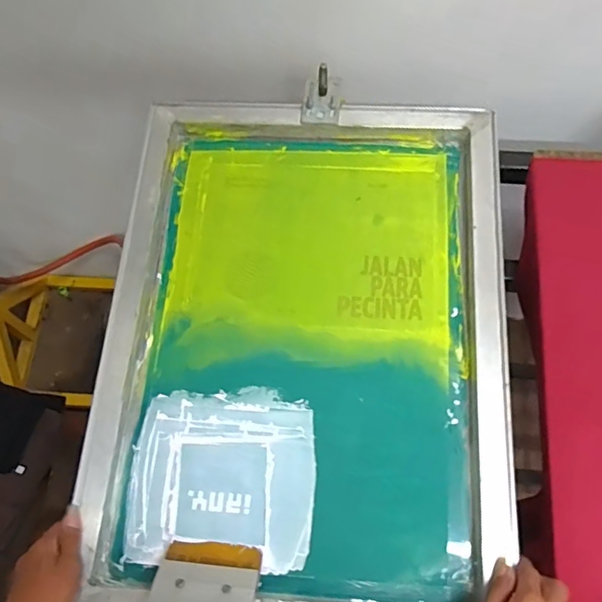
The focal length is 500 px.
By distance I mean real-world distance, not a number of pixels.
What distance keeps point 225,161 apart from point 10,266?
121.2 centimetres

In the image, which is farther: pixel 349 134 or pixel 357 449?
pixel 349 134

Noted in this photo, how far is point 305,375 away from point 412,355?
131mm

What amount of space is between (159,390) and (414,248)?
369mm

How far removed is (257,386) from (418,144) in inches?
16.27

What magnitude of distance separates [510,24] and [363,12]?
0.649 feet

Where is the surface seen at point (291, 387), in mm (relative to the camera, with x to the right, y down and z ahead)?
(-11, 109, 588)

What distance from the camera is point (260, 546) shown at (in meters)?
0.494

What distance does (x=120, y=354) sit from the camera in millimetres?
578

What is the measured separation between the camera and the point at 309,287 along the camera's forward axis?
0.654m

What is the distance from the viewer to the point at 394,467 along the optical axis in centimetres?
53.8

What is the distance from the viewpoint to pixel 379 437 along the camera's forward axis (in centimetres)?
55.6

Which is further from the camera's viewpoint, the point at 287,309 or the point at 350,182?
the point at 350,182

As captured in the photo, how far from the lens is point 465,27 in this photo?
0.765 metres

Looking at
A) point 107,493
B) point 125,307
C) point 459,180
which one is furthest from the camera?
point 459,180

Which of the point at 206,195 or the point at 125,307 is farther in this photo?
the point at 206,195

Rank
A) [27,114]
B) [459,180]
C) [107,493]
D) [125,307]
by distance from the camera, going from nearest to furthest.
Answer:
1. [107,493]
2. [125,307]
3. [459,180]
4. [27,114]

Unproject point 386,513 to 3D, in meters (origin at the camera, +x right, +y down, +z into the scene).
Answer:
(0.094, 0.236, 0.513)

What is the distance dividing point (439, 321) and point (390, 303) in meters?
0.063

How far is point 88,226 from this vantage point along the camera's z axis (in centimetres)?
176.9

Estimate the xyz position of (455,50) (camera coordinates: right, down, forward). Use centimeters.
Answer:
(21.2, -32.9, 77.8)

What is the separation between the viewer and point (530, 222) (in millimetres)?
711

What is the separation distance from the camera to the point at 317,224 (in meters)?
0.697
